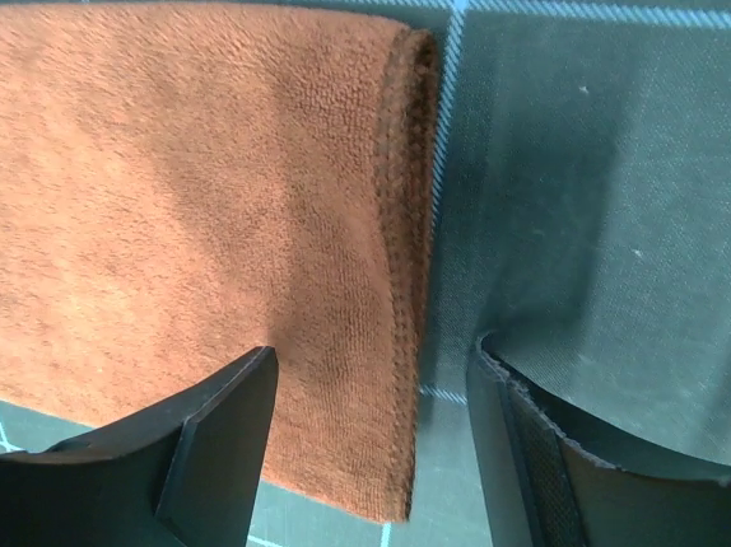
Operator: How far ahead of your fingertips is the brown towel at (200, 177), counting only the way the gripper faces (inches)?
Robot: 1.3
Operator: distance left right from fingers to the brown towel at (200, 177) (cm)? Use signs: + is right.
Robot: -4.7
